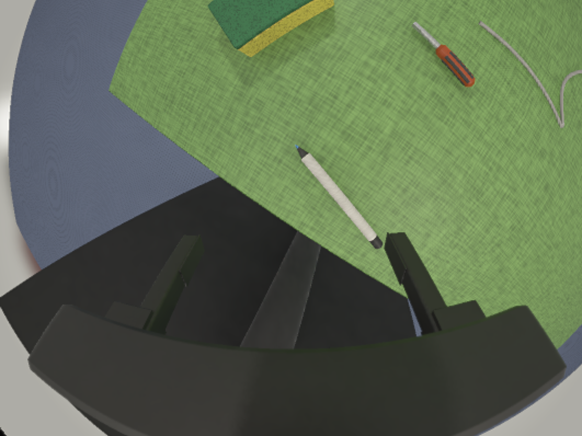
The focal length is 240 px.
Are the jaws nearer the sponge at <271, 1> or the pen at <340, 197>? the pen
Q: how far are the fingertips from the screwdriver at <448, 58>? Round it. approximately 20 cm
From the jaws, how far left or right is point <573, 190>? Round it. right by 35 cm
